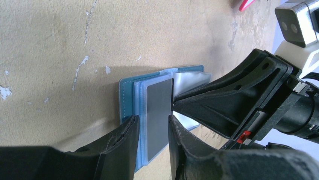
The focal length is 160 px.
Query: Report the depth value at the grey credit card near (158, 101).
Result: about 18.0 cm
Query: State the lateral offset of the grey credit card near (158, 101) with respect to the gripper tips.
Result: right 0.4 cm
